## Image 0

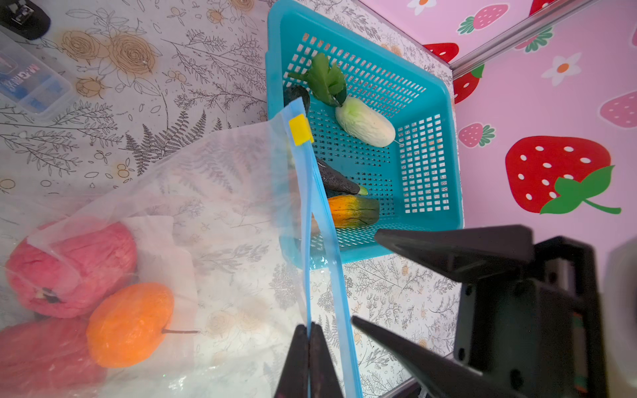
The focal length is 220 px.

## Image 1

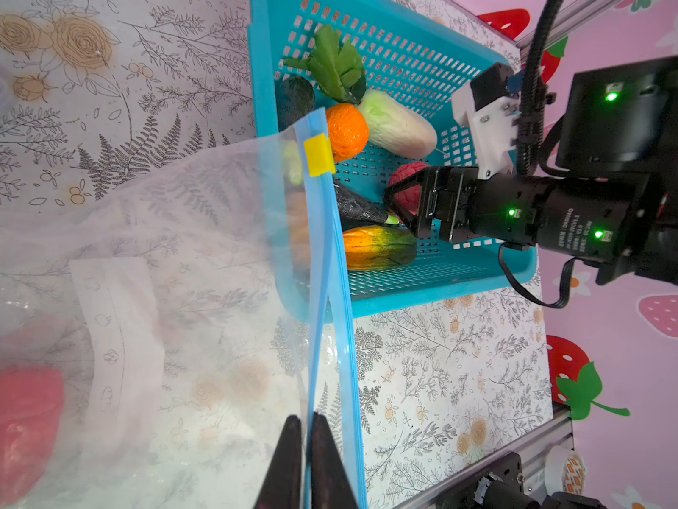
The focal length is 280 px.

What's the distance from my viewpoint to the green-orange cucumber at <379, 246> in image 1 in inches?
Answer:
Roughly 12.7 in.
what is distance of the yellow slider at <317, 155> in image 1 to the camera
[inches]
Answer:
Approximately 4.6 in.
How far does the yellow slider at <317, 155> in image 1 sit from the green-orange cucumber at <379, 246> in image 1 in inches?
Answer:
8.4 in
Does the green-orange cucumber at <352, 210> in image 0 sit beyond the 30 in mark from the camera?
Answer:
Nope
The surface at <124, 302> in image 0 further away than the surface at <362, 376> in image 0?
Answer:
Nope
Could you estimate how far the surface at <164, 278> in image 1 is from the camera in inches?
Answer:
Maybe 9.3 in.
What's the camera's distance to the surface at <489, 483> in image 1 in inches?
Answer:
Roughly 17.2 in from the viewpoint.
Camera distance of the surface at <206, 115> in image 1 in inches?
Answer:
Around 10.8 in.
